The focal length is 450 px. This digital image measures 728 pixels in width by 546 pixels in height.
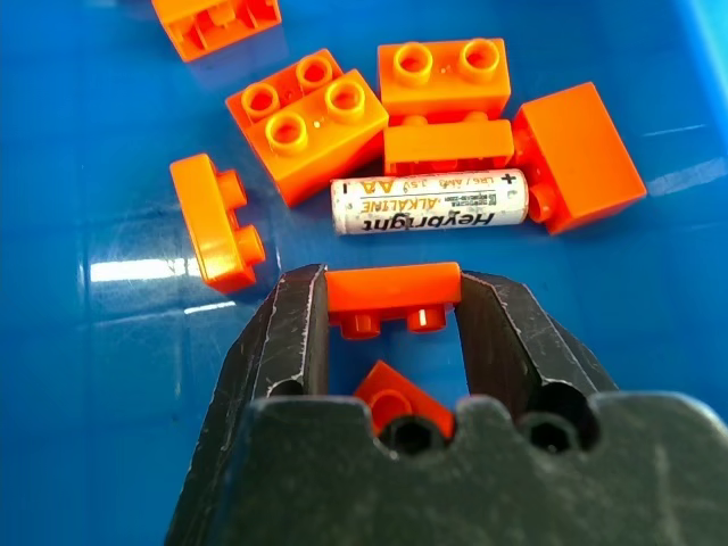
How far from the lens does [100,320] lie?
109mm

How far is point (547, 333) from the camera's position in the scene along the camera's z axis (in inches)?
2.89

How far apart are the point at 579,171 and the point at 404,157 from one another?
0.133 ft

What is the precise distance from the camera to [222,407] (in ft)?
0.21

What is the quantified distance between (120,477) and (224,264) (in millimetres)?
53

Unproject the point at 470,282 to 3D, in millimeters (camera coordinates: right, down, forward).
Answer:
(25, 2, 101)

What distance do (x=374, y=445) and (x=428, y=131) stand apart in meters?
0.07

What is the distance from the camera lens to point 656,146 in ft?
0.39

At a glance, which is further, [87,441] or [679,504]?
[87,441]

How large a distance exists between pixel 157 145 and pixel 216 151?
0.054ft

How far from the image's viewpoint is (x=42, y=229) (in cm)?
11.5

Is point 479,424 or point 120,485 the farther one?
point 120,485

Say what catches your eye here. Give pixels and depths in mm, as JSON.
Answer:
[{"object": "battery", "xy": [430, 201], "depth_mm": 103}, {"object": "small orange brick", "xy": [395, 294], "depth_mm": 100}, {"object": "long brick", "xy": [449, 143], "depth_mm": 104}]

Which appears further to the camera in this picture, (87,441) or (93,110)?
(93,110)

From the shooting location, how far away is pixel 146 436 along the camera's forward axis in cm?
10.1

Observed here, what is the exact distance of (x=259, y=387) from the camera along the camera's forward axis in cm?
6.4

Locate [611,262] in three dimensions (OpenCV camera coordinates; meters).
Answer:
(0.064, -0.003, 0.112)

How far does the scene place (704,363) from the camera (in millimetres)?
104
